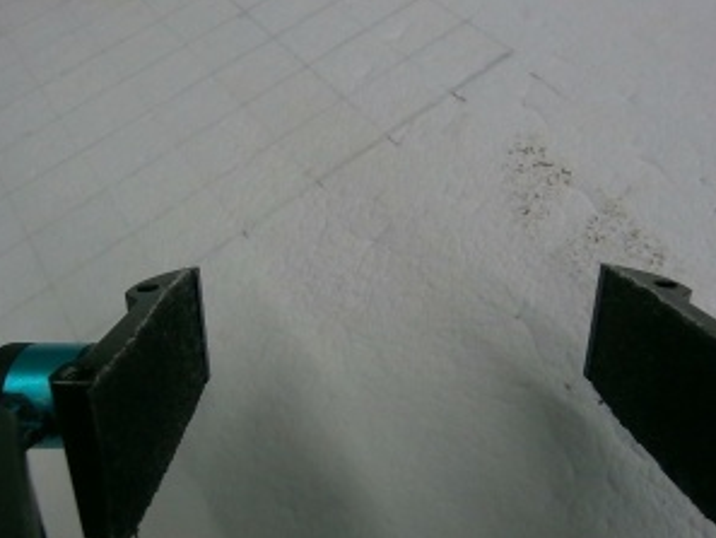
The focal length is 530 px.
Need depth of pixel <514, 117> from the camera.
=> 14.5 centimeters
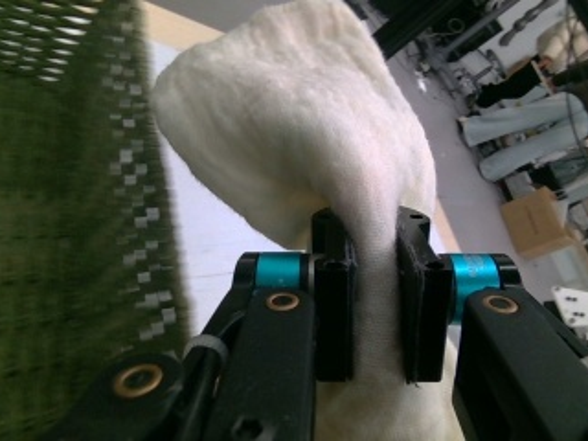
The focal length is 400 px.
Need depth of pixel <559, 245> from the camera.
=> 276.0 centimeters
